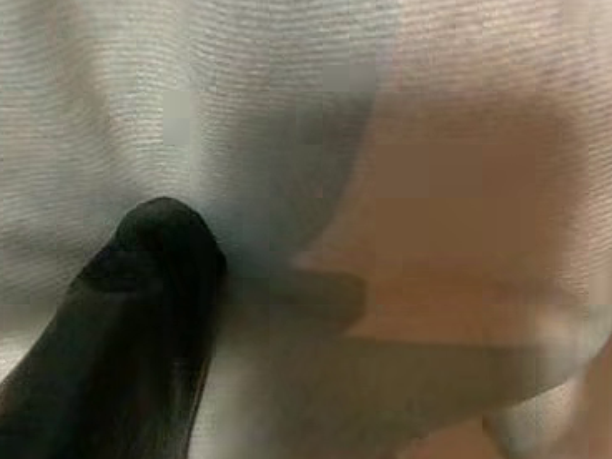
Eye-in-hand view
How far away does the point at (19,376) sit from the point where this was shot (centimetres)? Answer in JSON. Answer: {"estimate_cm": 6.7}
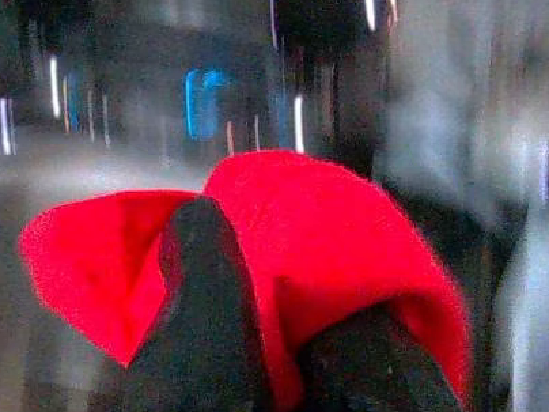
How far away does the point at (333,254) sit from the point where this was shot (centimetres)? Answer in JSON. Answer: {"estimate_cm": 7.0}
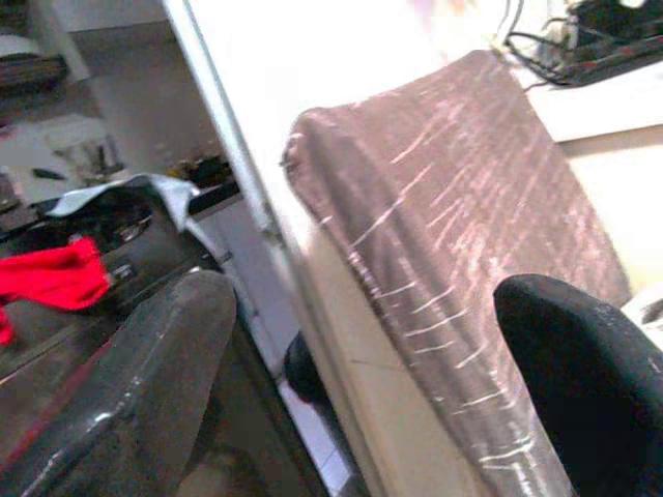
How far away does the point at (395,225) sit from the point where this was shot (centimetres)? Answer in JSON. Answer: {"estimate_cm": 27.4}
